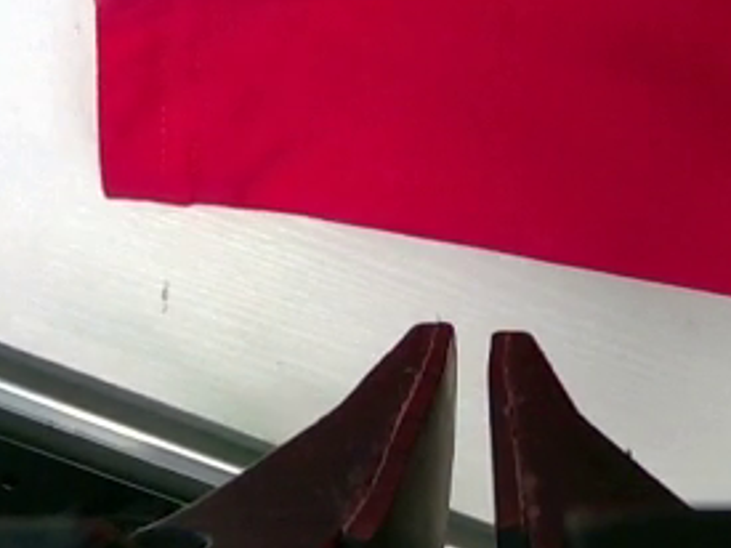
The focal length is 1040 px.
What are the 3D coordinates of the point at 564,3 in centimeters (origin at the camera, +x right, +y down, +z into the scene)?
(4.2, -5.6, 21.2)

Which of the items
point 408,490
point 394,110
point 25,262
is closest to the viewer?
point 408,490

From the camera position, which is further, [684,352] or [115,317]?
[115,317]

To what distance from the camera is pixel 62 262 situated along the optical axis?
0.278 metres

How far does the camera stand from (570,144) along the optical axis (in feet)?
0.744

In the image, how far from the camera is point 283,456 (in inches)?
3.92

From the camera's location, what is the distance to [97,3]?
0.775 feet

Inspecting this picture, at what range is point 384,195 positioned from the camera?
244 millimetres

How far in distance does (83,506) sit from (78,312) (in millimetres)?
61

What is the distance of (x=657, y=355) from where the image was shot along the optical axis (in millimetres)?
250

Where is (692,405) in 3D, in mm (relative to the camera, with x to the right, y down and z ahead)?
(82, 33, 255)

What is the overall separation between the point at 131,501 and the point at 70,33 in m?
0.131

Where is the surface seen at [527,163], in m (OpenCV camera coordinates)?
(0.037, -0.025, 0.231)

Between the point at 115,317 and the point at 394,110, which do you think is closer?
the point at 394,110

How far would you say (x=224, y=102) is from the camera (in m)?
0.241

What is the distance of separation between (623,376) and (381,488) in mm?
174

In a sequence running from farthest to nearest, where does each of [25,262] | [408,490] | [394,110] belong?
[25,262]
[394,110]
[408,490]

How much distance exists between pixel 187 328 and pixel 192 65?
0.242 ft

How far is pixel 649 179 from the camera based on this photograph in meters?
0.226

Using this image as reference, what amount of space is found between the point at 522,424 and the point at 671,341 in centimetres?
15.8

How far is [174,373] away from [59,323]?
32 mm

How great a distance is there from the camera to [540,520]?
0.253 ft
